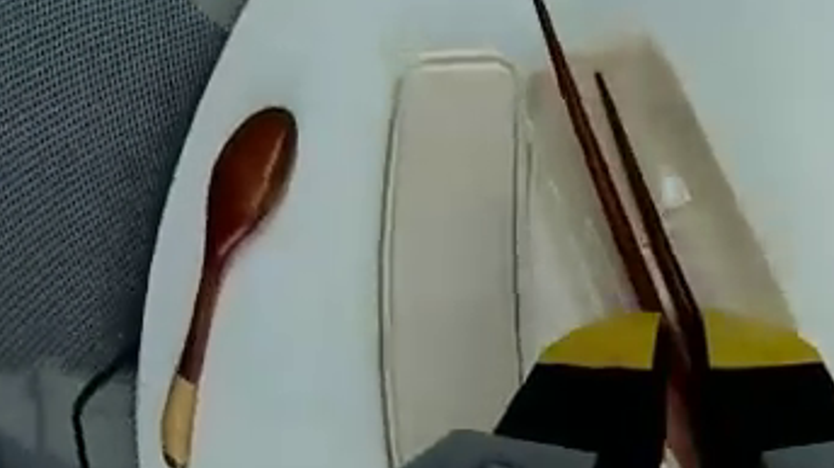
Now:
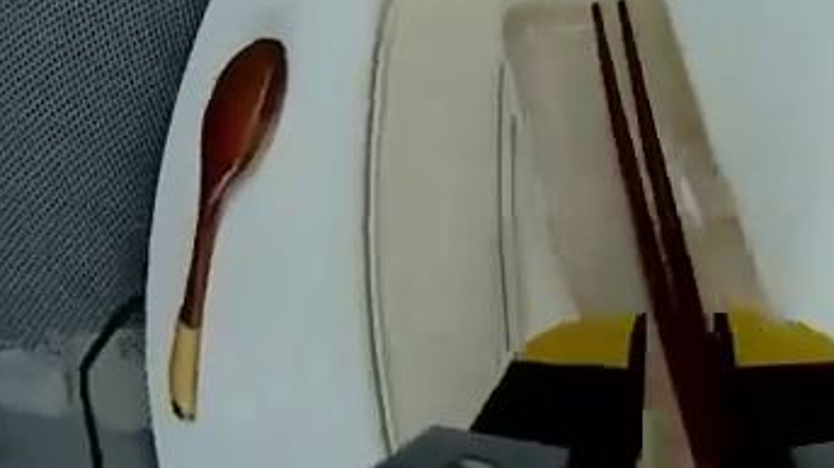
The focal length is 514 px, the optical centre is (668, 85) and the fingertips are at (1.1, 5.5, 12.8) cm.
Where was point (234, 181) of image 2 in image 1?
[242, 241]
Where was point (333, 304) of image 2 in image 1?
[343, 358]
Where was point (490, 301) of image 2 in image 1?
[504, 347]
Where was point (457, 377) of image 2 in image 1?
[468, 417]
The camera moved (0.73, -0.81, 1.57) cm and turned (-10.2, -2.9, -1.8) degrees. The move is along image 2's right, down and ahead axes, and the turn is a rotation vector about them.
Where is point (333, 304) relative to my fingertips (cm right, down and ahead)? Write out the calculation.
Match in image 1: (343, 358)
Lens distortion: too large to triangulate
Estimated depth ≈ 14.1 cm
Right of the camera ≈ -11.9 cm
Down from the camera ≈ 7.8 cm
Offset = (right, down, depth) - fingertips = (-11.9, 7.8, 14.1) - (1.1, 5.5, 12.8) = (-13.0, 2.3, 1.3) cm
Between the fingers? no
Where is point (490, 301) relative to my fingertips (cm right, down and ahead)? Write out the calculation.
Match in image 1: (504, 347)
Lens distortion: too large to triangulate
Estimated depth ≈ 14.6 cm
Right of the camera ≈ -5.6 cm
Down from the camera ≈ 6.9 cm
Offset = (right, down, depth) - fingertips = (-5.6, 6.9, 14.6) - (1.1, 5.5, 12.8) = (-6.7, 1.4, 1.8) cm
Between the fingers? no
